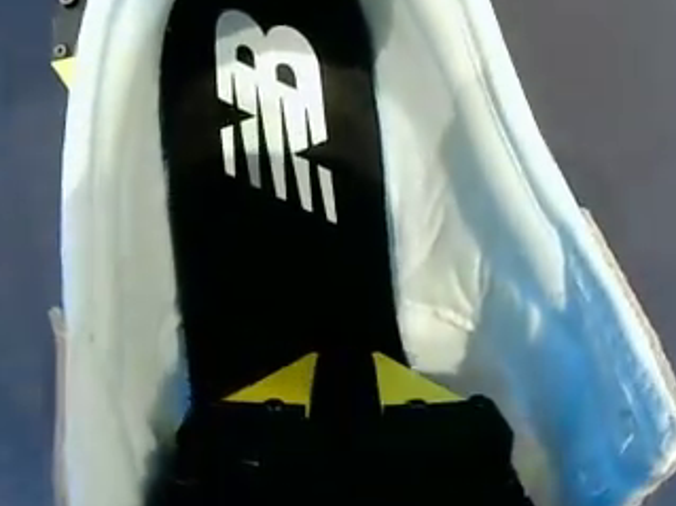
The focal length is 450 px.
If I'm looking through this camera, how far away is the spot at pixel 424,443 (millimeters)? about 80 millimeters
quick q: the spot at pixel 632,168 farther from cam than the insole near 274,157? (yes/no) yes
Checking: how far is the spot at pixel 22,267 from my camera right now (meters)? about 0.141 meters
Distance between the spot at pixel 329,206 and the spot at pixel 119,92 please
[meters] about 0.063 meters
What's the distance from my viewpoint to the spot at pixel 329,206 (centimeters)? about 11.7 centimeters
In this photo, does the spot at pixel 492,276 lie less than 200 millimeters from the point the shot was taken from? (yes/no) yes
